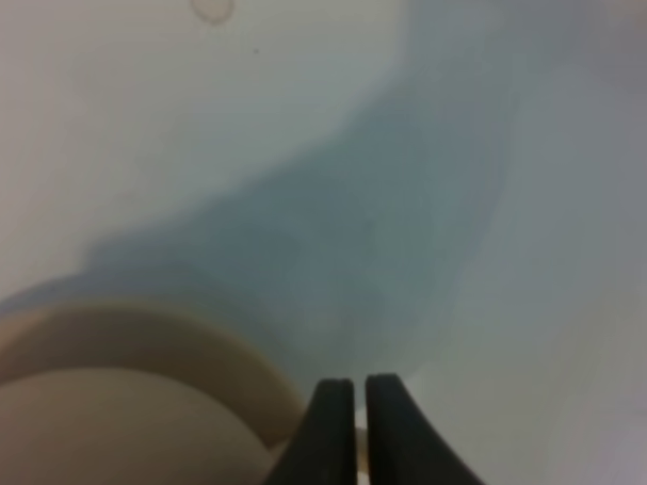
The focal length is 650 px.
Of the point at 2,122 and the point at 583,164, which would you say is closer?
the point at 2,122

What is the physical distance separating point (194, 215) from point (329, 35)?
0.059m

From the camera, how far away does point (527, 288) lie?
19.3 centimetres

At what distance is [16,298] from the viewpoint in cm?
16.1

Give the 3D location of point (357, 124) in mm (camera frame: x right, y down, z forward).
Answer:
(9, -32, 176)

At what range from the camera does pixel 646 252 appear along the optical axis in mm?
202

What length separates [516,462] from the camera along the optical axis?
0.197 m

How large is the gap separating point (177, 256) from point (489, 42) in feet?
0.343

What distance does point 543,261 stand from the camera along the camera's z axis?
0.194 metres

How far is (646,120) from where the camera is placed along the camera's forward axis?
0.649 feet

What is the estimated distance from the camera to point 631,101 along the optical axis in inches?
7.71

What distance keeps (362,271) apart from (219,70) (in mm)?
65

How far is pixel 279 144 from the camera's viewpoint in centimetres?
17.2

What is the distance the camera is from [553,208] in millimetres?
193

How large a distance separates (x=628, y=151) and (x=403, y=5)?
3.24 inches

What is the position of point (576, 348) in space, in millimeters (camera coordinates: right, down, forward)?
(77, 32, 199)

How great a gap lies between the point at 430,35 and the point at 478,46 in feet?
0.048

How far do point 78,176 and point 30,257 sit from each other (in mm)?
23

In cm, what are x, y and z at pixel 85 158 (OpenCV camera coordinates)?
(-5.9, -2.1, 16.2)

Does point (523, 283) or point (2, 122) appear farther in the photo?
point (523, 283)
